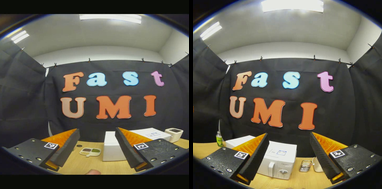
What's the depth of the spot at pixel <218, 102> in this frame?
about 35.3 in
What's the depth of the spot at pixel <294, 118> in this frame?
about 29.7 in
What's the depth of the spot at pixel <293, 55> in this frame?
about 70.8 in
What's the depth of the spot at pixel <314, 93> in this frame?
about 32.2 in
What's the depth of the spot at pixel <251, 124> in this frame?
about 30.8 in
What's the depth of the spot at pixel <336, 79> in this frame?
about 33.7 in
